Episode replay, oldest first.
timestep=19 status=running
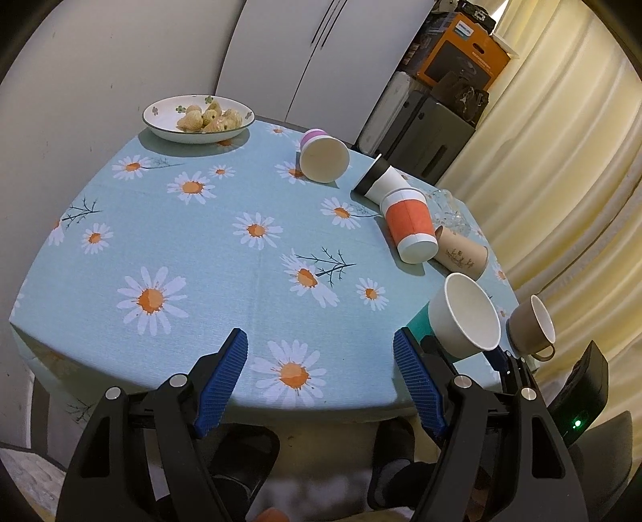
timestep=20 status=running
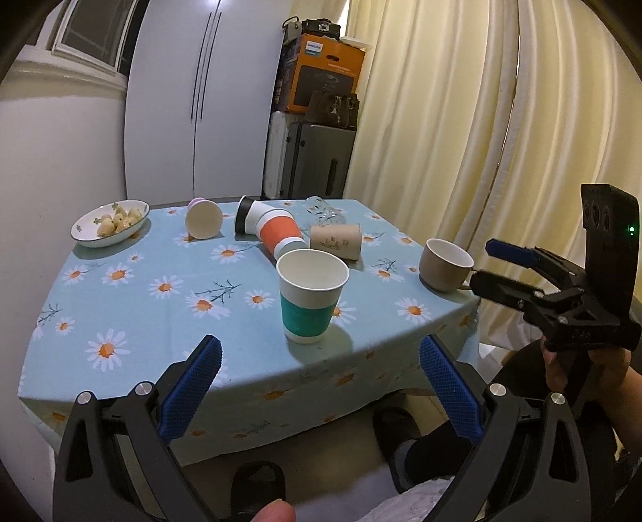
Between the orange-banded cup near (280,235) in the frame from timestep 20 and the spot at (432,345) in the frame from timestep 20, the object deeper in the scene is the orange-banded cup near (280,235) in the frame from timestep 20.
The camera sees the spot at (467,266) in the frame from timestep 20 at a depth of three hundred eighty millimetres.
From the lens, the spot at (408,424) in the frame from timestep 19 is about five hundred eighty-four millimetres away.
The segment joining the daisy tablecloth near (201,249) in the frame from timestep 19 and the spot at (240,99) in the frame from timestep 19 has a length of one thousand five hundred twenty-two millimetres.
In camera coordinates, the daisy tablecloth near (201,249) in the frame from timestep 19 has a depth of two hundred twenty millimetres.
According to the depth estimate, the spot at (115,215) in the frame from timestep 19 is one hundred ninety-five millimetres from the camera.
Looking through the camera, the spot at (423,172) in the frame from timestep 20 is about one thousand sixty-eight millimetres away.
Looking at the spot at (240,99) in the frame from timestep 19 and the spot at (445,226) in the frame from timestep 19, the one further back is the spot at (240,99) in the frame from timestep 19.
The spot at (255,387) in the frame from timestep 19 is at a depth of one hundred sixty-seven millimetres.
